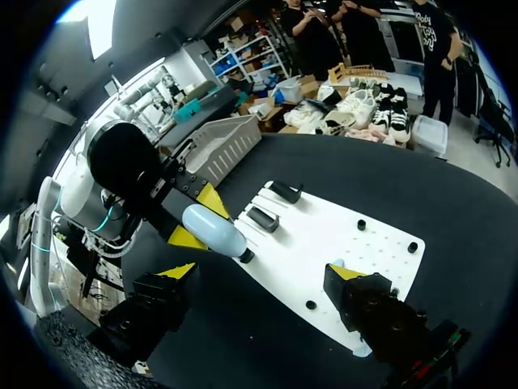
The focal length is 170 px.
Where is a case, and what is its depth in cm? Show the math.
Pixel: (215, 231)
Edges: (206, 245), (223, 217)
Apparent size = sqrt((223 - 206)^2 + (245 - 217)^2) = 33 px
Real size: about 2.3 cm
Distance from the camera = focal length * real size / apparent size = 170 * 2.3 / 33 = 11.8 cm
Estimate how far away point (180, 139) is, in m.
1.13
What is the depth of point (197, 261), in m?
0.31
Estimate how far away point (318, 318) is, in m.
0.16
